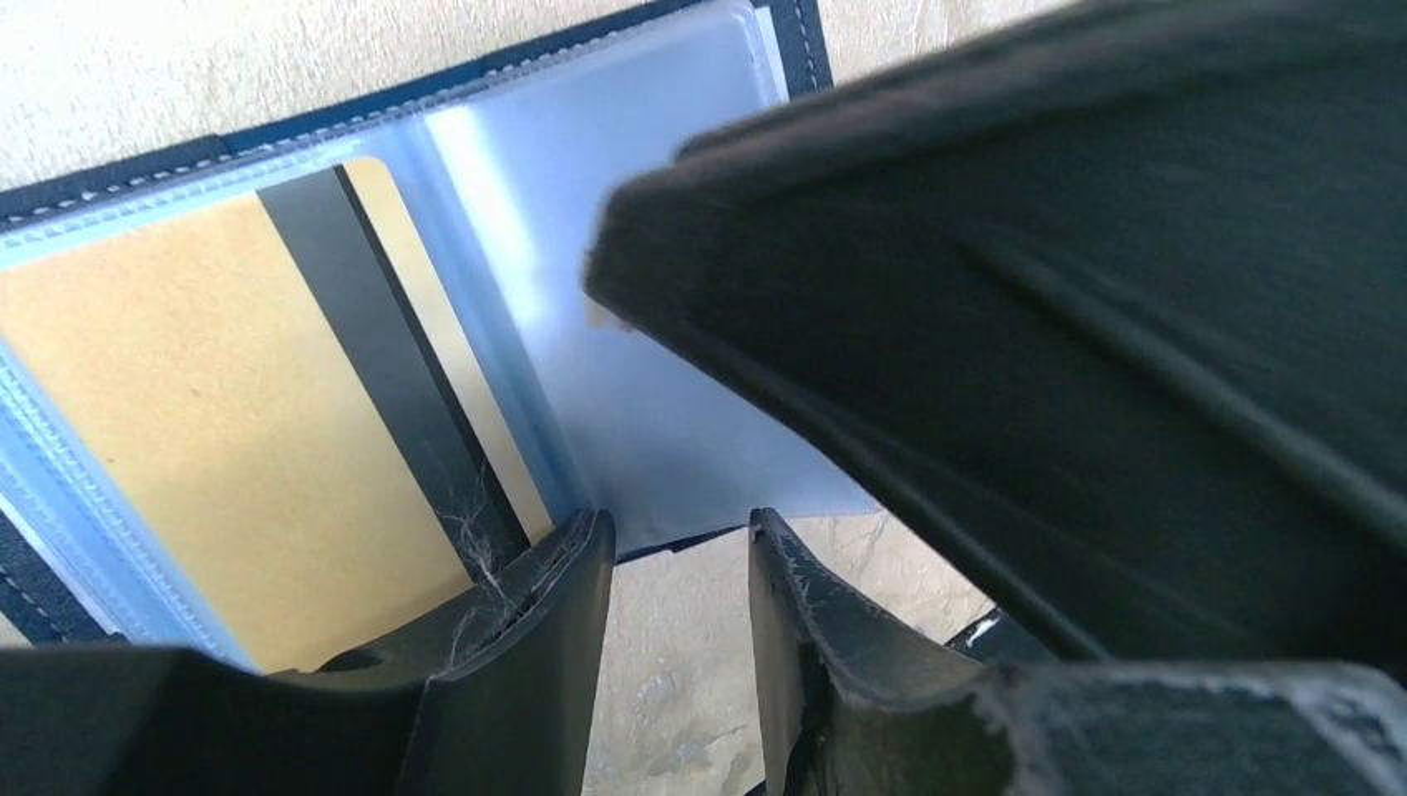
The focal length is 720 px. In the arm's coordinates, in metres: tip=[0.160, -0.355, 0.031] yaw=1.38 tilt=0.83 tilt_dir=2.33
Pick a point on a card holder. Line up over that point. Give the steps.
Card holder: pixel (364, 393)
Where the gripper would land: (653, 511)
Error right in the image ≈ -0.055 m
Error up in the image ≈ 0.030 m
Image right, in the arm's axes = (cos(yaw), sin(yaw)) = (cos(1.38), sin(1.38)) = (0.190, 0.982)
Image up, in the arm's axes = (-sin(yaw), cos(yaw)) = (-0.982, 0.190)
Move = error right × image right + error up × image up = -0.055 × (0.190, 0.982) + 0.030 × (-0.982, 0.190) = (-0.040, -0.048) m
New position = tip + move = (0.160, -0.355) + (-0.040, -0.048) = (0.120, -0.403) m
Length of the move = √((-0.040)² + (-0.048)²) = 0.062 m
Lined up before the move (within 0.02 m)? 0.062 ≥ 0.02, so no
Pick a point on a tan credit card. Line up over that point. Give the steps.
Tan credit card: pixel (236, 340)
Where the gripper would land: (653, 511)
Error right in the image ≈ -0.073 m
Error up in the image ≈ 0.041 m
Image right, in the arm's axes = (cos(yaw), sin(yaw)) = (cos(1.38), sin(1.38)) = (0.190, 0.982)
Image up, in the arm's axes = (-sin(yaw), cos(yaw)) = (-0.982, 0.190)
Move = error right × image right + error up × image up = -0.073 × (0.190, 0.982) + 0.041 × (-0.982, 0.190) = (-0.054, -0.064) m
New position = tip + move = (0.160, -0.355) + (-0.054, -0.064) = (0.106, -0.419) m
Length of the move = √((-0.054)² + (-0.064)²) = 0.084 m
Lined up before the move (within 0.02 m)? 0.084 ≥ 0.02, so no
